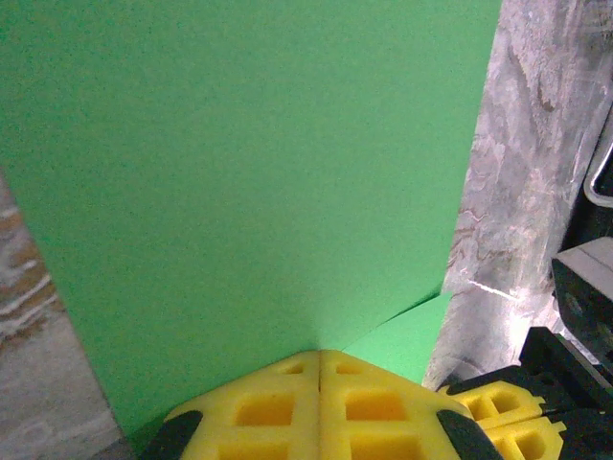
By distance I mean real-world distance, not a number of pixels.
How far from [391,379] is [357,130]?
0.051 m

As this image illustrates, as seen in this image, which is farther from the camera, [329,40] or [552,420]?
[552,420]

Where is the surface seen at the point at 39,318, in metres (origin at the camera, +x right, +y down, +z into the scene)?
(-0.033, 0.011, 0.046)

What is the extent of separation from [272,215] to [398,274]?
5.5 cm

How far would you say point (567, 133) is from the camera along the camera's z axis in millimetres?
218

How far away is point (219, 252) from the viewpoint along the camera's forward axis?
0.207 feet

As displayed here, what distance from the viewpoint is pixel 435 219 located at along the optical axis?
0.114 metres

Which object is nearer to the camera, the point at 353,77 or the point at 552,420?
the point at 353,77

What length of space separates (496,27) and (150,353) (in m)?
0.119

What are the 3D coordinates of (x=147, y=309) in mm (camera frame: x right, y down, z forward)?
(-24, 12, 56)

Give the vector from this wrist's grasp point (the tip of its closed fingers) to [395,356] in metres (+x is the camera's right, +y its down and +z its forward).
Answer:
(0.027, 0.008, 0.034)

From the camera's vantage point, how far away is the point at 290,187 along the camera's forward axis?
70 mm

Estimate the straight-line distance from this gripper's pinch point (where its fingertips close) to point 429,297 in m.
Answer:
0.058

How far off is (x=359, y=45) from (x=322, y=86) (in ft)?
0.039

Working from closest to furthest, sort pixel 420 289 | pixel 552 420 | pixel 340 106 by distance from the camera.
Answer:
pixel 340 106, pixel 420 289, pixel 552 420

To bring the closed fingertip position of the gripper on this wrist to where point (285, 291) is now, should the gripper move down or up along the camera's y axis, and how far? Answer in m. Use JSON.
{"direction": "up", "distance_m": 0.022}

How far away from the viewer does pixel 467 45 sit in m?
0.096

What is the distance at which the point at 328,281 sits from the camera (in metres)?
0.086

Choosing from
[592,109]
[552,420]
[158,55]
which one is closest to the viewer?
[158,55]

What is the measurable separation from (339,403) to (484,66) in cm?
9.9

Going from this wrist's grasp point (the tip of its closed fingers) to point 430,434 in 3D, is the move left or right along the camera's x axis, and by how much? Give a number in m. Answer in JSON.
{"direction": "right", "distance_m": 0.017}

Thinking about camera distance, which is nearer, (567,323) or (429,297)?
(429,297)

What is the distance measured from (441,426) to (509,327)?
242 mm

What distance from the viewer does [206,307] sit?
0.064 m

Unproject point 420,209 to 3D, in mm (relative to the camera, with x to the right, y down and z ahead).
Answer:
(31, -6, 106)

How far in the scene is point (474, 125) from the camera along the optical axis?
11.4cm

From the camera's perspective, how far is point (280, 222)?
71 mm
